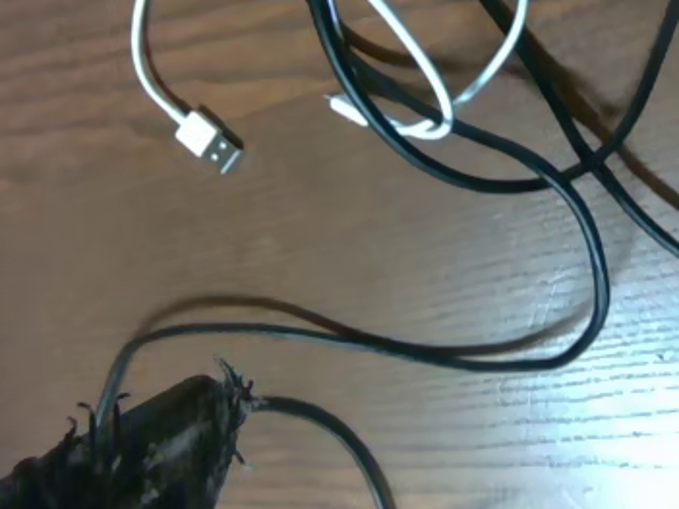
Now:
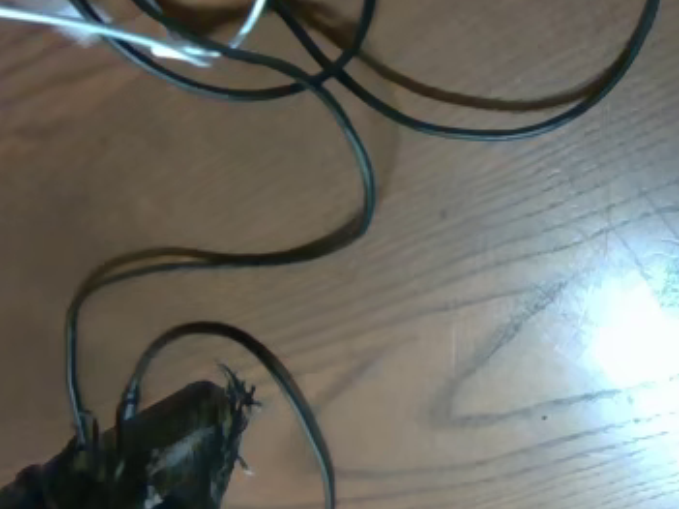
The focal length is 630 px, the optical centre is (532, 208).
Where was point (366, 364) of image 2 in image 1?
[494, 502]
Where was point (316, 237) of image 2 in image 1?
[478, 339]
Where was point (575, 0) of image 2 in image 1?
out of view
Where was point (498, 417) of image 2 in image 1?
out of view
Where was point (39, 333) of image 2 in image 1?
[84, 358]
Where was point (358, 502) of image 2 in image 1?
out of view
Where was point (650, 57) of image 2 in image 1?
out of view
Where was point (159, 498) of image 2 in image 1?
on the gripper
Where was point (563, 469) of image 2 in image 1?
out of view
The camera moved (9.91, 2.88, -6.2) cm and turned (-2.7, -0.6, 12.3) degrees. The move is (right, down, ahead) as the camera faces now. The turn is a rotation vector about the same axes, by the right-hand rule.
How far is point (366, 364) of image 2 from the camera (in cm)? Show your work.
Match in image 1: (494, 502)
Lens distortion: small
Without the rotation = (494, 502) rotated by (2.7, 0.6, -12.3) degrees = (560, 467)
Parallax in x = 560 - 366 = 194 px
Pixels from centre = 560 - 532 = 28 px
Depth = (focal length * move right - pixels from centre * move ahead) / parallax = (630 * 9.91 - 28 * (-6.2)) / 194 = (6243.3 - (-173.6)) / 194 = 6416.9 / 194 = 33.1 cm
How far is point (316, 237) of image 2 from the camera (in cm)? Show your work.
Match in image 1: (478, 339)
Lens distortion: small
Without the rotation = (478, 339) rotated by (2.7, 0.6, -12.3) degrees = (511, 316)
Parallax in x = 511 - 316 = 195 px
Pixels from centre = 511 - 532 = -21 px
Depth = (focal length * move right - pixels from centre * move ahead) / parallax = (630 * 9.91 - (-21) * (-6.2)) / 195 = (6243.3 - 130.2) / 195 = 6113.1 / 195 = 31.3 cm
